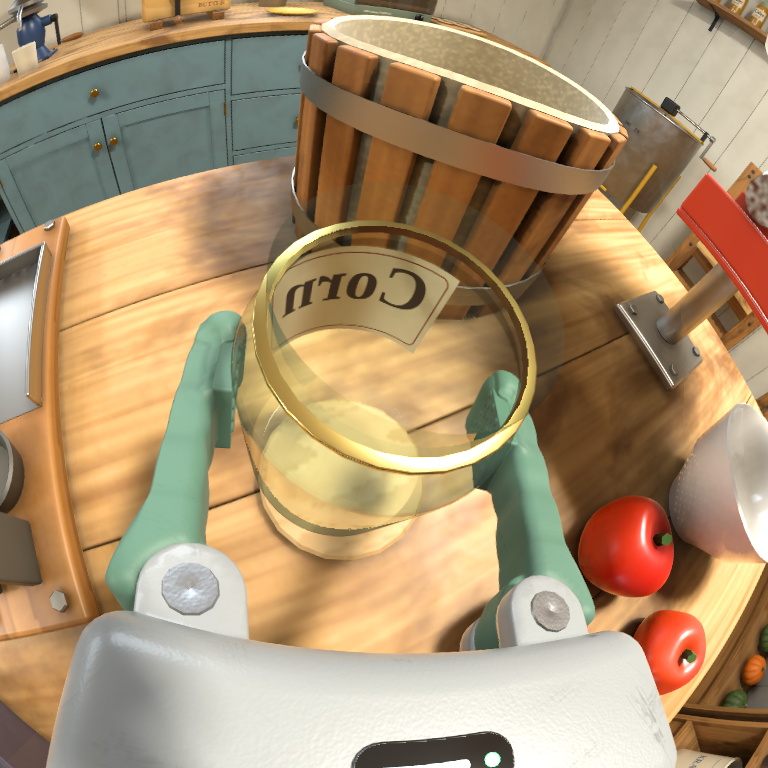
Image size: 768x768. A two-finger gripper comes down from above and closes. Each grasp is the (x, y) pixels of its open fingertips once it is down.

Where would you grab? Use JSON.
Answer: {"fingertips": [[614, 481], [627, 614]]}

